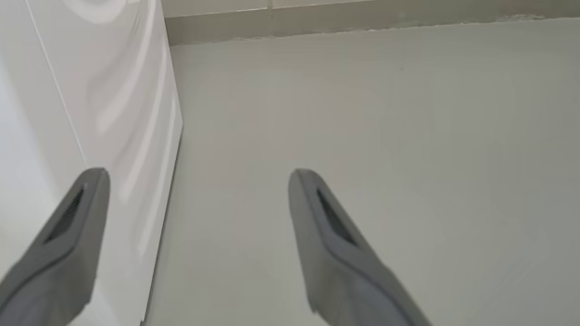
larger camera distance the washing machine at (x=7, y=6) or pixel (x=82, y=218): the washing machine at (x=7, y=6)
camera distance pixel (x=186, y=314) minus pixel (x=318, y=256): 47.1 centimetres
pixel (x=436, y=240) observed depth: 66.3 centimetres
farther object (pixel (x=455, y=239) | pixel (x=558, y=134)): pixel (x=558, y=134)
camera-to-pixel (x=550, y=90) distance: 92.3 centimetres
spatial distance the washing machine at (x=7, y=6) to pixel (x=436, y=240): 58.4 centimetres
